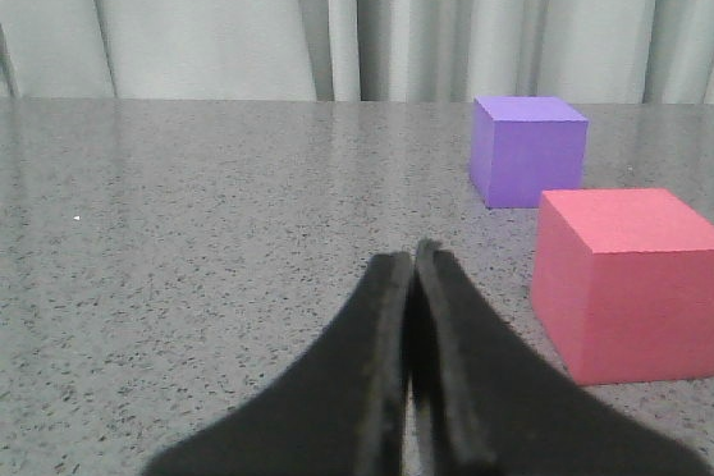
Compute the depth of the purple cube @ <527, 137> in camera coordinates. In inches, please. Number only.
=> 15.4
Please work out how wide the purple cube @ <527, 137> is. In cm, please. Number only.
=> 7.7
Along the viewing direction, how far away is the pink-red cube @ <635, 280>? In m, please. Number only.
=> 0.235
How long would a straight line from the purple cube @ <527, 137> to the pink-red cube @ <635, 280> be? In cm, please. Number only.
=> 16.7
